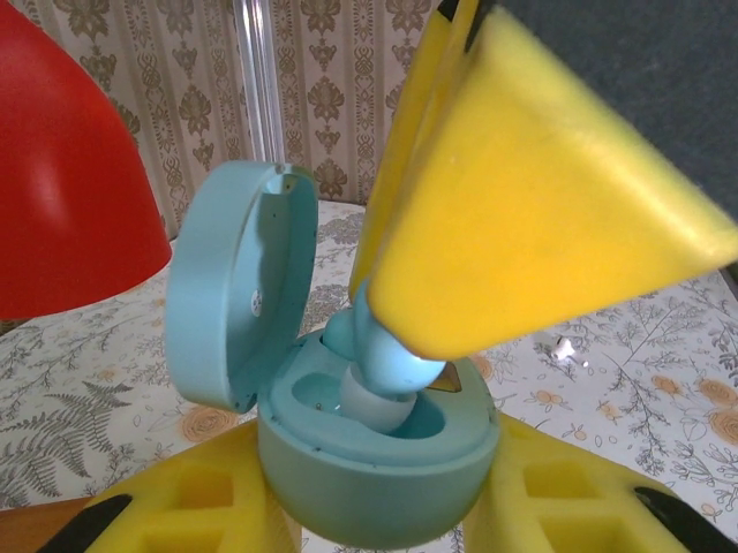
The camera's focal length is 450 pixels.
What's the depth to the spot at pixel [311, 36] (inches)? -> Looks like 28.1in.
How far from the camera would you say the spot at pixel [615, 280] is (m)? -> Around 0.047m.
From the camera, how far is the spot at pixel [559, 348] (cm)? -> Approximately 40.4cm.
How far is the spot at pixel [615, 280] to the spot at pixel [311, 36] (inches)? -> 30.7in
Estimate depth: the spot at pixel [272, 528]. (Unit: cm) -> 6.8cm, roughly.
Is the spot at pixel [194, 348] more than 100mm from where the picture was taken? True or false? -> False
